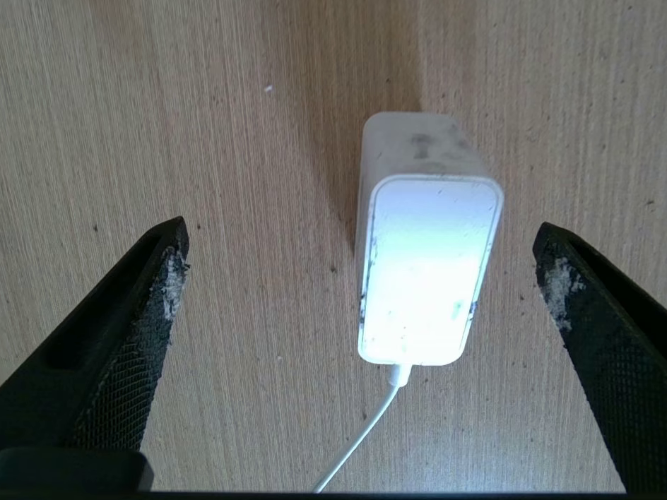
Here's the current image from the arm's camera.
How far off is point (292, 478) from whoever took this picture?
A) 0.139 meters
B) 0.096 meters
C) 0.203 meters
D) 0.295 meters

C

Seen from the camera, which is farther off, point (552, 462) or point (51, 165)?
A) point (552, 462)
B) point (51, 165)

A

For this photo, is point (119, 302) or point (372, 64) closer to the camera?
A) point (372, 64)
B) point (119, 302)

B

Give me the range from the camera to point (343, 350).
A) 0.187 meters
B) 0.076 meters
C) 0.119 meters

A

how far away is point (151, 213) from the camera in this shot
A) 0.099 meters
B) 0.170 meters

B

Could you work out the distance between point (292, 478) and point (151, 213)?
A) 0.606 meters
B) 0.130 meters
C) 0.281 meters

B

